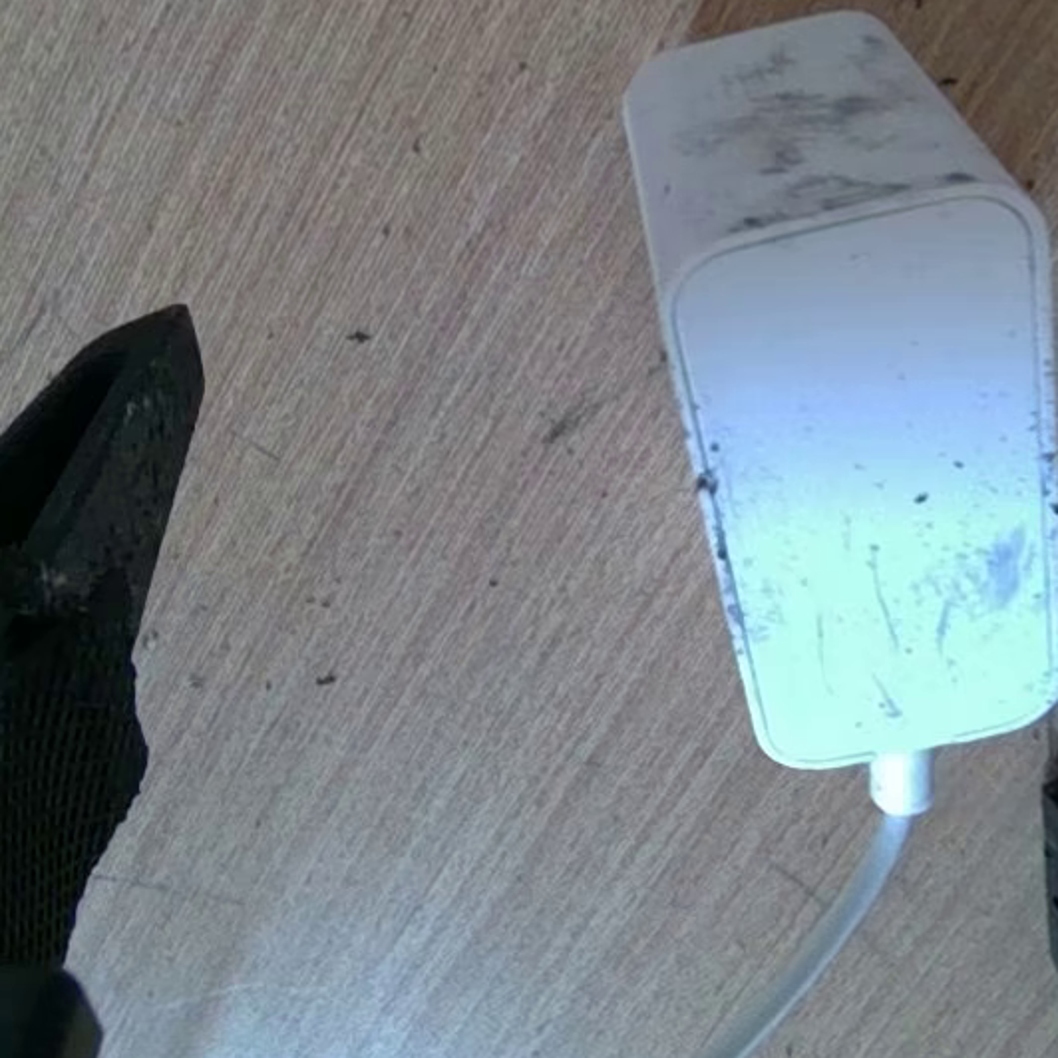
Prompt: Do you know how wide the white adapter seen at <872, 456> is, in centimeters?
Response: Approx. 2.7 cm.

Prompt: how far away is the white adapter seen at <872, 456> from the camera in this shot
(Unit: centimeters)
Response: Approx. 9.8 cm.

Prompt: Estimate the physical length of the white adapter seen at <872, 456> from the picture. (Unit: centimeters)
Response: Approx. 6.7 cm.

